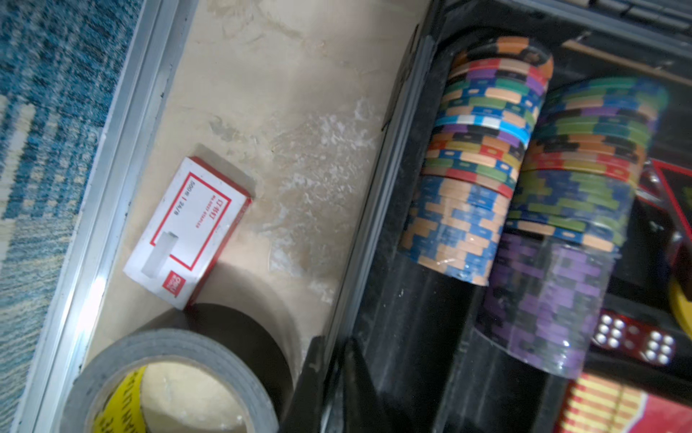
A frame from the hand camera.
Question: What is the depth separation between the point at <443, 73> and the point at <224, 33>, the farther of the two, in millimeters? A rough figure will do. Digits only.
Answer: 22

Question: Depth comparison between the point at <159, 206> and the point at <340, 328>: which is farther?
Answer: point at <159, 206>

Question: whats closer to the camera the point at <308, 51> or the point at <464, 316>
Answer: point at <464, 316>

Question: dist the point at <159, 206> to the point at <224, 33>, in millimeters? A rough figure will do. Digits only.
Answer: 98

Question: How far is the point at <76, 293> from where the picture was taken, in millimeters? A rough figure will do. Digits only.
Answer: 145

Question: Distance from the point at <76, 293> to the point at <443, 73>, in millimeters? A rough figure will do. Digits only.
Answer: 236

